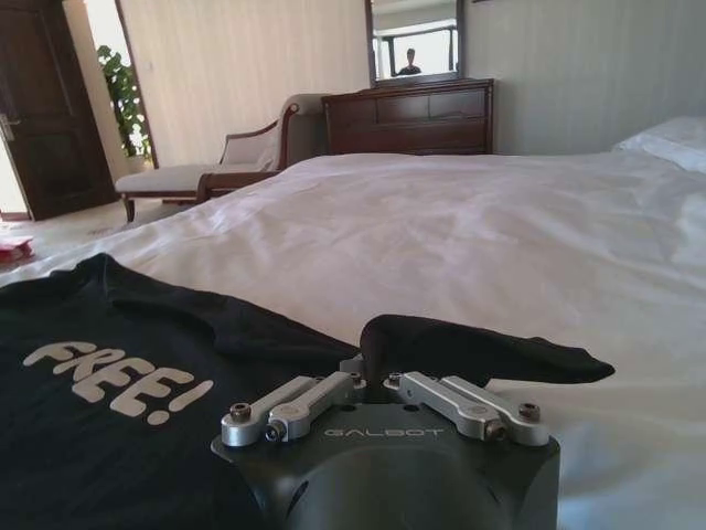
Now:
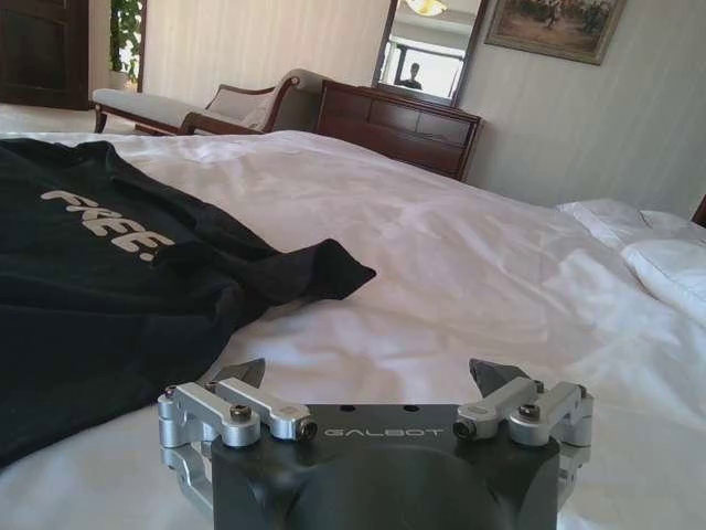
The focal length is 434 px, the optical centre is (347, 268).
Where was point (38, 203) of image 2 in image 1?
[21, 374]
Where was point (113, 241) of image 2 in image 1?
[112, 405]
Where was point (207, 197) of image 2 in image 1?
[227, 282]
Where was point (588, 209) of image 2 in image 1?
[661, 137]
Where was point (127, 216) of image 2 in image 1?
[131, 354]
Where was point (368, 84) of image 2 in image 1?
[367, 85]
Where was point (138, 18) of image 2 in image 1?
[136, 101]
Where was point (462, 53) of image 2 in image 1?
[452, 21]
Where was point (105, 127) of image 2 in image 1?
[135, 211]
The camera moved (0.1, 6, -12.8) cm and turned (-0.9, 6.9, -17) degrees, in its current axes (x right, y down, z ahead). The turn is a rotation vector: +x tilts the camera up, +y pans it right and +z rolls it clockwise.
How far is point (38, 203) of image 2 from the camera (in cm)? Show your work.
In image 1: (21, 374)
Lens distortion: small
Corrected for the turn = (21, 374) rotated by (0.9, -6.9, 17) degrees = (-87, 259)
Disparity in x = -87 - 38 = -125 px
Pixels from centre = -87 - 347 = -434 px
Depth = (focal length * move right - pixels from centre * move ahead) / disparity = (434 * 0.1 - (-434) * (-12.8)) / (-125) = (43.4 - 5555.2) / (-125) = -5511.8 / (-125) = 44.1 cm
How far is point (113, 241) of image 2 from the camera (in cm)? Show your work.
In image 1: (112, 405)
Lens distortion: small
Corrected for the turn = (112, 405) rotated by (0.9, -6.9, 17) degrees = (9, 320)
Disparity in x = 9 - 113 = -104 px
Pixels from centre = 9 - 347 = -338 px
Depth = (focal length * move right - pixels from centre * move ahead) / disparity = (434 * 0.1 - (-338) * (-12.8)) / (-104) = (43.4 - 4326.4) / (-104) = -4283 / (-104) = 41.2 cm
